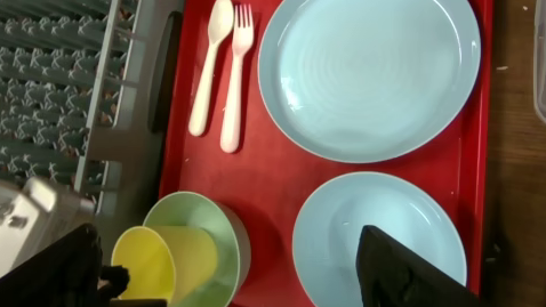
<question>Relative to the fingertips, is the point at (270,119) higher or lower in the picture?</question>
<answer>Higher.</answer>
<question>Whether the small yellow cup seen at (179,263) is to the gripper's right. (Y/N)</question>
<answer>N.</answer>
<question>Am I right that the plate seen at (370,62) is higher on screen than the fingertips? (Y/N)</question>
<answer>Y.</answer>
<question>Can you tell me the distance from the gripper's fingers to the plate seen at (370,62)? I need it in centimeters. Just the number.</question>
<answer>28</answer>
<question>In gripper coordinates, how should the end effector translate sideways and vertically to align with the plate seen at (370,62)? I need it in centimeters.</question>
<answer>13 right; 3 down</answer>
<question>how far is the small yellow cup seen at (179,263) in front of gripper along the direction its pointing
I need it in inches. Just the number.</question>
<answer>6</answer>
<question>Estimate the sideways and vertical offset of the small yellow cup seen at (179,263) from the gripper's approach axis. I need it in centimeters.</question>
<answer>4 left; 18 down</answer>
